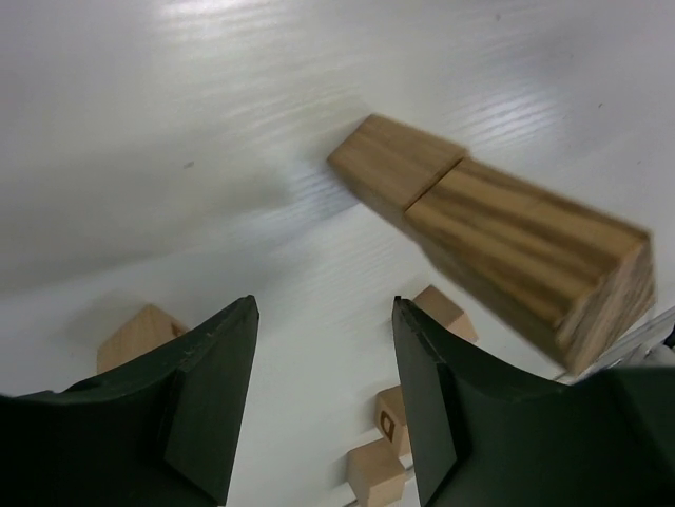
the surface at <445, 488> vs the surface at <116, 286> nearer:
surface at <445, 488>
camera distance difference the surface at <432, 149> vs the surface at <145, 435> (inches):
3.0
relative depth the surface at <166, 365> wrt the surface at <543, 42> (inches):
-4.6
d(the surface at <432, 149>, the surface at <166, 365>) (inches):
4.2
